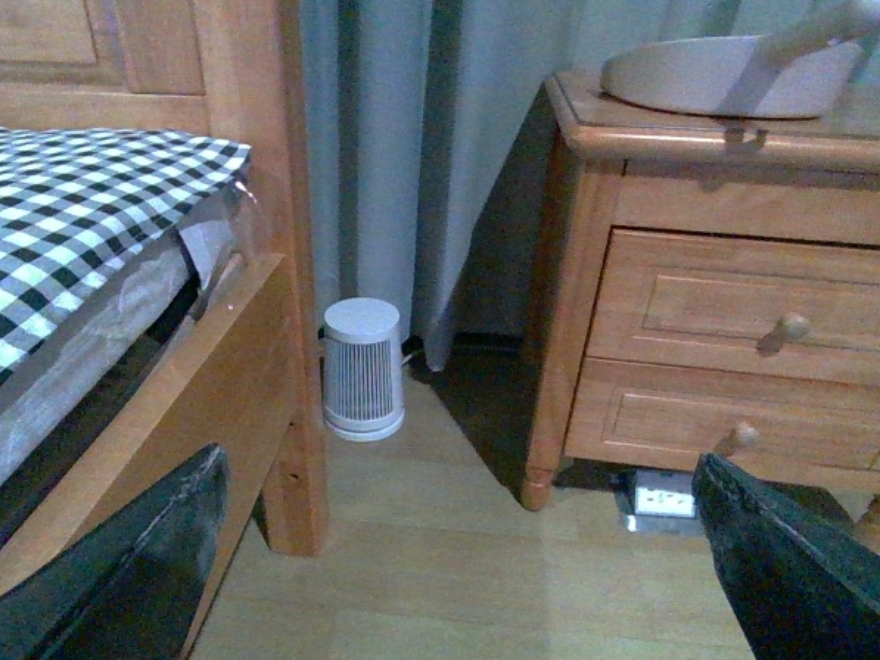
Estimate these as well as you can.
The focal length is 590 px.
- TCP lateral offset to the checked cover at <40, 236>: left 0.18 meters
- the checked cover at <40, 236> forward offset from the jaw tips along the gripper's axis: 0.18 meters
